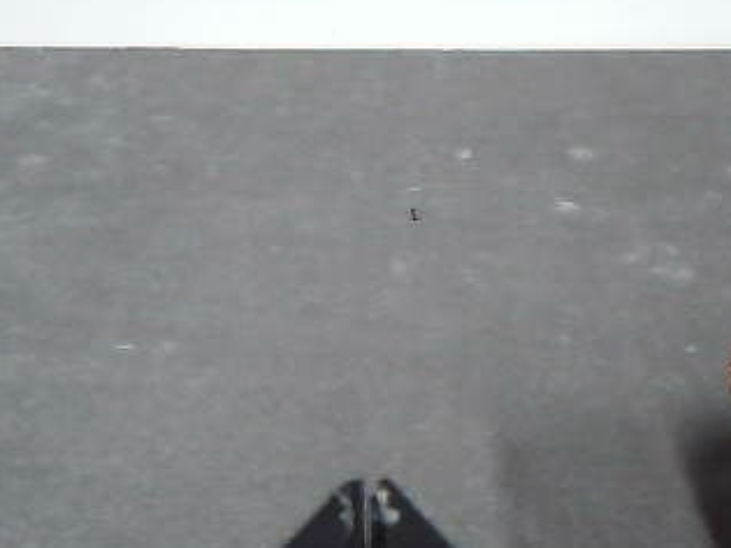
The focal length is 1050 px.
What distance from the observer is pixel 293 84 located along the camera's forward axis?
2.301 ft

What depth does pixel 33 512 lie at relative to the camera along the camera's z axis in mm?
328

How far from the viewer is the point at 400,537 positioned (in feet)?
0.37

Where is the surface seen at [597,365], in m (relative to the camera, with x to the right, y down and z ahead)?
(0.088, 0.035, 0.398)

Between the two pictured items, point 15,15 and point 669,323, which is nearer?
point 669,323

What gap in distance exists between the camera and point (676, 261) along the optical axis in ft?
1.55

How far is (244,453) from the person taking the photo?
0.35 m

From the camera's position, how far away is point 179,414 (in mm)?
372

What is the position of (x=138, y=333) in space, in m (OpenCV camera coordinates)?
(-0.091, 0.024, 0.421)

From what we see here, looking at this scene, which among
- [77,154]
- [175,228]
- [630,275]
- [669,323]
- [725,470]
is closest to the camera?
[725,470]

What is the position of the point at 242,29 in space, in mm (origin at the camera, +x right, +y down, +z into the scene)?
(-88, -175, 758)

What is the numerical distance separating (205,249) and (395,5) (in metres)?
0.33

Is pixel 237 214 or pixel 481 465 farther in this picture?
pixel 237 214

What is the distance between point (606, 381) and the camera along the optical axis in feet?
1.27

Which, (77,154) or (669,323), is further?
(77,154)

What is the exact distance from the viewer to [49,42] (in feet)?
2.51

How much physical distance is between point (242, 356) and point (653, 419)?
15.5cm

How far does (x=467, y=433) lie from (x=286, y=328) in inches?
3.83

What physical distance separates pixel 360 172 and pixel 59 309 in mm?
191

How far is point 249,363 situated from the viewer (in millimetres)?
401

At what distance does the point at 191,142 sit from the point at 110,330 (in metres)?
0.21

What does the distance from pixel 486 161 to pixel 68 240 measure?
8.90 inches

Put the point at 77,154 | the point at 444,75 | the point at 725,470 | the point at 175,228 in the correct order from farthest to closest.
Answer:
the point at 444,75 > the point at 77,154 > the point at 175,228 > the point at 725,470
